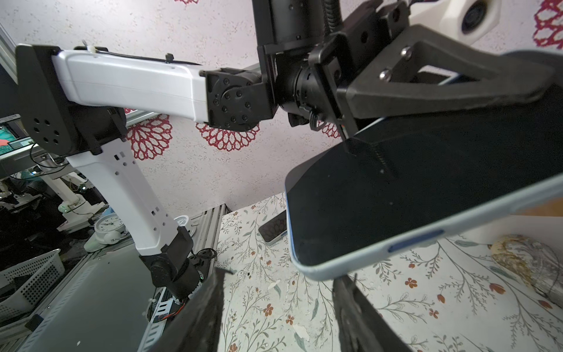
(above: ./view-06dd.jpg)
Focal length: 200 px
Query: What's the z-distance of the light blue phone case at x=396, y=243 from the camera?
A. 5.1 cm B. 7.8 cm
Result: B. 7.8 cm
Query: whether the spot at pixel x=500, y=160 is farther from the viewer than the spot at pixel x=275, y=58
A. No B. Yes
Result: A. No
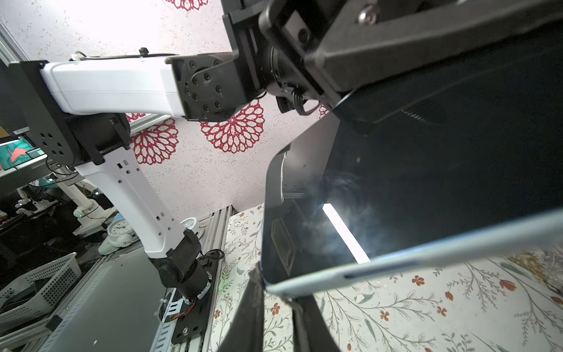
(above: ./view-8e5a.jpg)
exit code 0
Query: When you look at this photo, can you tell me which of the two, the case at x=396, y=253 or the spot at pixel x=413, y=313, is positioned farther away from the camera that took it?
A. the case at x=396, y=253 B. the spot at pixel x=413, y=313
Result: B. the spot at pixel x=413, y=313
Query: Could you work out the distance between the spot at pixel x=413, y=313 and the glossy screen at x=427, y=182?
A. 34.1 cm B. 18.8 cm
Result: A. 34.1 cm
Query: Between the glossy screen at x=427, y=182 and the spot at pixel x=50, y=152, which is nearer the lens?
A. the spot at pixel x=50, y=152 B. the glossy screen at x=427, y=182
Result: B. the glossy screen at x=427, y=182
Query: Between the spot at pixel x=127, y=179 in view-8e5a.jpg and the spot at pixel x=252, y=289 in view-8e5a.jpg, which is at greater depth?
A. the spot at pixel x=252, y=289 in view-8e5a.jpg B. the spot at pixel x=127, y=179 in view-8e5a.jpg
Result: B. the spot at pixel x=127, y=179 in view-8e5a.jpg
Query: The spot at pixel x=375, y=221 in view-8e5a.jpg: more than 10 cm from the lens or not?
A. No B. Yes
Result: A. No
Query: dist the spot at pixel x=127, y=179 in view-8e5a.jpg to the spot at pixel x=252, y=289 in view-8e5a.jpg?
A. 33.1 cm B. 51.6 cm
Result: A. 33.1 cm
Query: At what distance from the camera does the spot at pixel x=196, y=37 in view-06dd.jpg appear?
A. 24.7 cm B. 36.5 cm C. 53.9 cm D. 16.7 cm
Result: C. 53.9 cm
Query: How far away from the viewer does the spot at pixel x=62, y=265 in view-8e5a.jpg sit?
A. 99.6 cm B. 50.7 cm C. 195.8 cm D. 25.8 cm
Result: A. 99.6 cm
